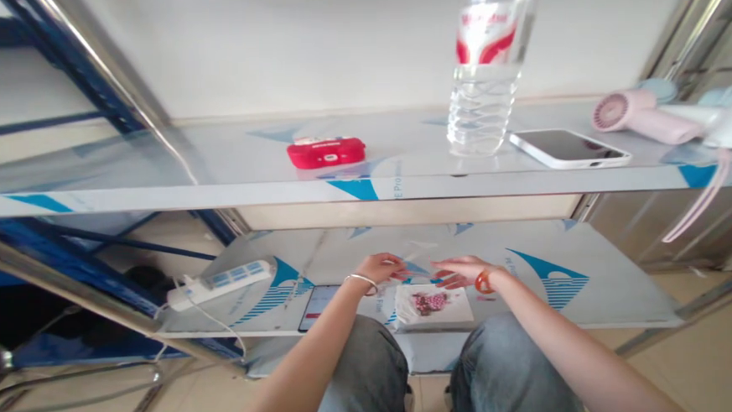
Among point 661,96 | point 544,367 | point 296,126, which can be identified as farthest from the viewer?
point 296,126

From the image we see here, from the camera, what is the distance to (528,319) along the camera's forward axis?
27.9cm

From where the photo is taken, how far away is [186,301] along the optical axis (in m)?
0.66

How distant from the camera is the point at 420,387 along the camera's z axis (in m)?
0.75

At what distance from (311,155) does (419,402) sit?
99.6 cm

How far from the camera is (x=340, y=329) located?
300 millimetres

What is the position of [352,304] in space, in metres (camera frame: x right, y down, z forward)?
(-0.018, 0.171, 0.332)

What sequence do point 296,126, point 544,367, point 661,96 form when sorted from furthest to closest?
point 296,126 > point 661,96 > point 544,367

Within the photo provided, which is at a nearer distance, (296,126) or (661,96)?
(661,96)

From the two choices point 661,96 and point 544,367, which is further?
point 661,96

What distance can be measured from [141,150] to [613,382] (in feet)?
3.38

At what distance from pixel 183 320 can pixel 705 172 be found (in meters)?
0.95

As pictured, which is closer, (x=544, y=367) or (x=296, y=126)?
(x=544, y=367)

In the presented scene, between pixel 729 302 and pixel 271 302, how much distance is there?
93.6 centimetres

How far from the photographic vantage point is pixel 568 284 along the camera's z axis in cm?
54.7

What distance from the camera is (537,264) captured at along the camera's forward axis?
63.1 centimetres

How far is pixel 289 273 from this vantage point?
760 mm

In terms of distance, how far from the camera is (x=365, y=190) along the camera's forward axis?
11.61 inches

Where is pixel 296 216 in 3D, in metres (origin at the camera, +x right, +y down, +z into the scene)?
(-0.249, 0.061, 1.047)

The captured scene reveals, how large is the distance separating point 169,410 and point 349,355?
1086mm

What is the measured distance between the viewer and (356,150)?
0.34 metres

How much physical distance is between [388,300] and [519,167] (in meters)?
0.48

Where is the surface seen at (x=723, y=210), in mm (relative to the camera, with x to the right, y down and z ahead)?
(1487, 8, 923)
